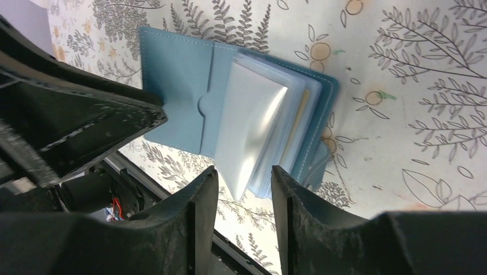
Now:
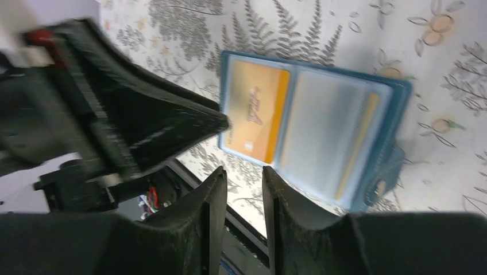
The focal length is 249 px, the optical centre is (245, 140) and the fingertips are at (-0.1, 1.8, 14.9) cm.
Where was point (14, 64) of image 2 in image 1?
out of view
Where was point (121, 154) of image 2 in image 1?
[31, 155]
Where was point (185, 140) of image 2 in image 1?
[115, 138]
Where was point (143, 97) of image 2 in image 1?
[48, 92]
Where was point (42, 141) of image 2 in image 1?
out of view
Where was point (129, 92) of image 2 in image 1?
[28, 88]
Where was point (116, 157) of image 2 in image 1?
[26, 161]
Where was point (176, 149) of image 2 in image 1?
[105, 148]
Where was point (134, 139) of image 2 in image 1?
[47, 140]
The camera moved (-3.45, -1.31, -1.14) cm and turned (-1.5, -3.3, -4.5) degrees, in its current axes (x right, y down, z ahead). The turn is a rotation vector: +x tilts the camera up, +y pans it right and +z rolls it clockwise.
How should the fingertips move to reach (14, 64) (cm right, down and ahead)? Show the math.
Same point in image 1: out of view, so can't triangulate
Depth ~ 13.7 cm
Right of the camera ~ -12.9 cm
Down from the camera ~ -4.2 cm
From the fingertips = (right, down, depth) - fingertips = (-12.9, -4.2, 13.7) - (-0.1, 1.8, 14.9) = (-12.8, -6.0, -1.2) cm
If I closed now, would that point be between the fingertips? no
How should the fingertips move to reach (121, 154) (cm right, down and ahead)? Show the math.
Same point in image 1: (31, 155)
Lens distortion: small
Corrected for the turn = (31, 155) rotated by (1.5, 3.3, 4.5) degrees = (55, 132)
Shift in x = 55 - 121 = -66 px
Pixels from centre = 55 - 245 = -190 px
Depth = (focal length * move right - pixels from centre * move ahead) / shift = (249 * (-3.45) - (-190) * (-1.14)) / (-66) = (-859.05 - 216.6) / (-66) = -1075.65 / (-66) = 16.3 cm
Right of the camera = (x - centre x) * depth / focal length = (121 - 245) * 16.3 / 249 = -8.1 cm
Down from the camera = (y - centre y) * depth / focal length = (154 - 140) * 16.3 / 249 = 0.9 cm
From the fingertips = (right, down, depth) - fingertips = (-8.1, 0.9, 16.3) - (-0.1, 1.8, 14.9) = (-8.0, -0.9, 1.4) cm
If I closed now, would that point be between the fingertips? no
